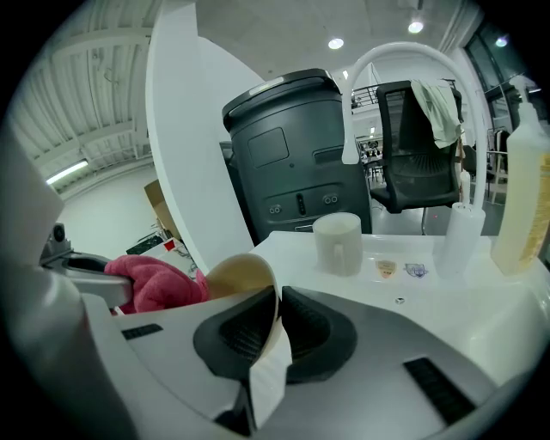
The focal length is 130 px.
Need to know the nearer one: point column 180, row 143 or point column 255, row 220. Point column 180, row 143
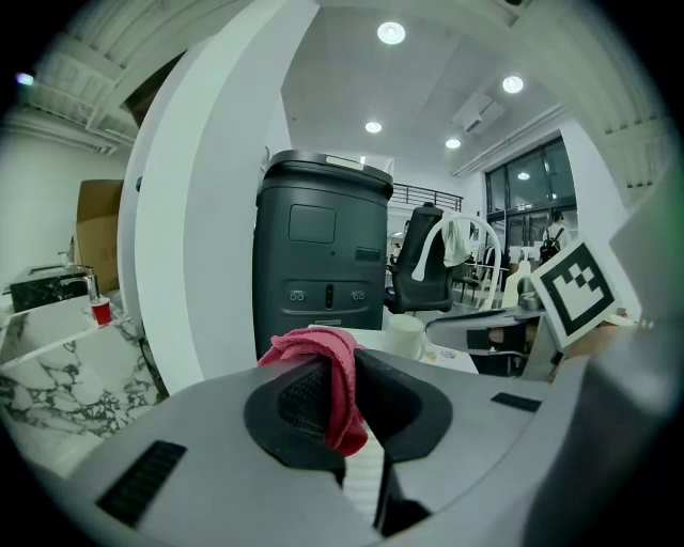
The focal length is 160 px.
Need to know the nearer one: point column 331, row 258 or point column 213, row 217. Point column 213, row 217
